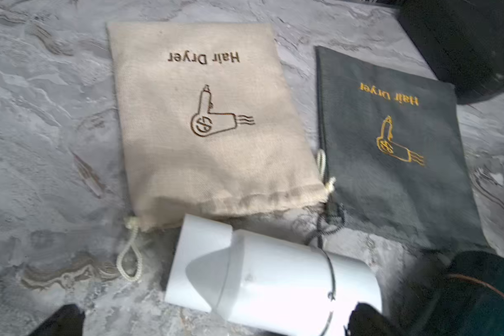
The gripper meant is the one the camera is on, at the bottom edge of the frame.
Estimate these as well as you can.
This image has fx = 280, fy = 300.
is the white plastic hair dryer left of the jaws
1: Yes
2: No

2

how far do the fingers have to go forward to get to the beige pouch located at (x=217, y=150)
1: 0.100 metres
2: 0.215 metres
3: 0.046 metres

2

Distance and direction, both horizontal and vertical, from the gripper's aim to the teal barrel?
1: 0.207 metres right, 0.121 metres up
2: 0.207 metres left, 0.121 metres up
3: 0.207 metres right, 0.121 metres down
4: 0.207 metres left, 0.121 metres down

3

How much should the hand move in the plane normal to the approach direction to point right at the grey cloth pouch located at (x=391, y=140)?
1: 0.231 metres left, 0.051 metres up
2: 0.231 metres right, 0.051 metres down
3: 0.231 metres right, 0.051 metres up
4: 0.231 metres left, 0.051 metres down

2

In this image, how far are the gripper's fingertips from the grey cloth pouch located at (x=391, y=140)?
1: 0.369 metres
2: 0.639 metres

1

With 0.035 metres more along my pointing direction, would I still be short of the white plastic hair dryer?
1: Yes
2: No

1

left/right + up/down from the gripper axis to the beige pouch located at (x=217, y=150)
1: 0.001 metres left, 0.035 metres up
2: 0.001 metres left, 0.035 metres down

2

